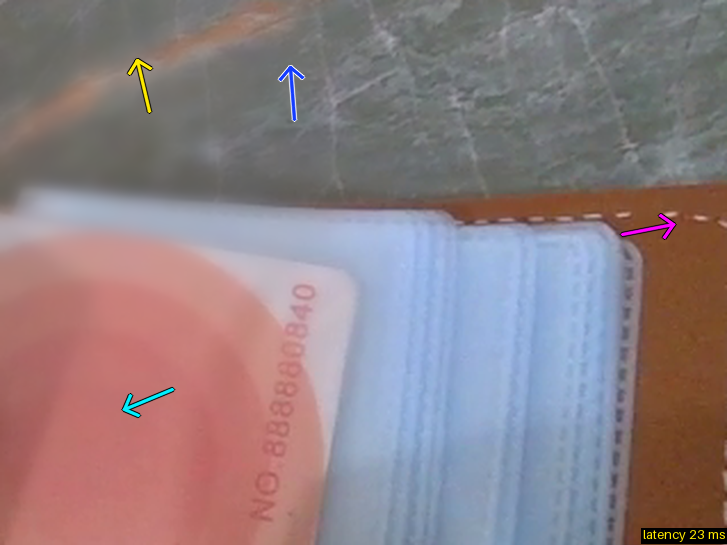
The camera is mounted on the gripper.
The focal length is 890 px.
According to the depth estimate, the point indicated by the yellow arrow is 5.5 inches from the camera.
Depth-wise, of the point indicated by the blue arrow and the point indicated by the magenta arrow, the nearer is the point indicated by the magenta arrow.
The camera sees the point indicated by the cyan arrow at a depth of 4.0 inches.
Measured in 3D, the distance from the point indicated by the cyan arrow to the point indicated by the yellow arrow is 2.4 inches.
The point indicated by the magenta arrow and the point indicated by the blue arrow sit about 2.3 inches from each other.
